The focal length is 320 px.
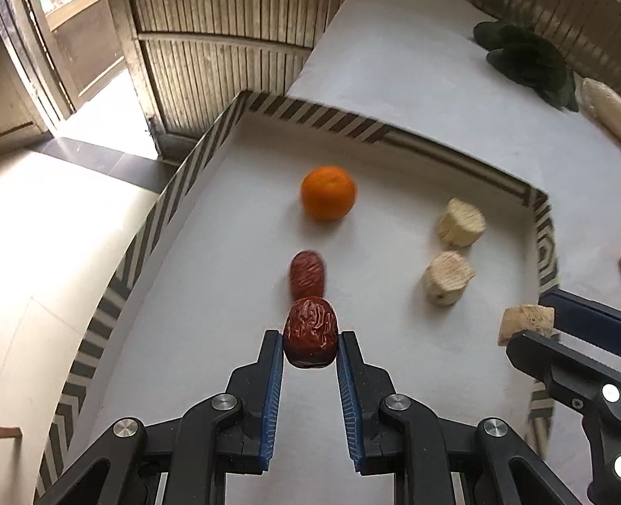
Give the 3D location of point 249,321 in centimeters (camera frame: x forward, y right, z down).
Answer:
(16.1, -3.1, 3.5)

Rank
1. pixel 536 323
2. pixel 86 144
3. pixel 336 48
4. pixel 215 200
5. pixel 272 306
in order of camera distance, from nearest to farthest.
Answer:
pixel 536 323
pixel 272 306
pixel 215 200
pixel 336 48
pixel 86 144

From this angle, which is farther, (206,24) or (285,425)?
(206,24)

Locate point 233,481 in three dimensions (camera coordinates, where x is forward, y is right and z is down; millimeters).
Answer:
(124, -37, 109)

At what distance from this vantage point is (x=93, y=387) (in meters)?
0.123

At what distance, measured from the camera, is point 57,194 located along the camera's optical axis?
3.601 ft

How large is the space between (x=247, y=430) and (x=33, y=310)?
1294mm

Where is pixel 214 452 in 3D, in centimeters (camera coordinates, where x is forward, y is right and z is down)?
(6.1, -2.2, 4.5)

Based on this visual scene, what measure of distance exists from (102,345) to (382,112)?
0.844ft

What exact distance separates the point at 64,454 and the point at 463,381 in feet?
0.699

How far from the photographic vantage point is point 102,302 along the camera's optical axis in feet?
0.406

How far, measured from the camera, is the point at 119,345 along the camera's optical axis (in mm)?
143

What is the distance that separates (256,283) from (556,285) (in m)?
0.174

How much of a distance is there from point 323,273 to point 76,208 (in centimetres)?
134.4

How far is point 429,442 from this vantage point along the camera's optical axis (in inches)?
2.43

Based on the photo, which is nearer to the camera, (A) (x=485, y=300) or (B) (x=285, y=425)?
(B) (x=285, y=425)

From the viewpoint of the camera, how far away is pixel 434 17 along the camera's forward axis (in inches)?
15.07

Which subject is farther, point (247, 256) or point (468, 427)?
point (247, 256)

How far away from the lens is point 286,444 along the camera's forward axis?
135 millimetres

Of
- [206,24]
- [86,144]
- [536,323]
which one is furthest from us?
[86,144]

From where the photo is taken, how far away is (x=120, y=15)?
634mm

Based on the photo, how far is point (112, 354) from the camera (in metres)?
0.137

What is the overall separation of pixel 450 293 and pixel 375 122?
11.3 cm
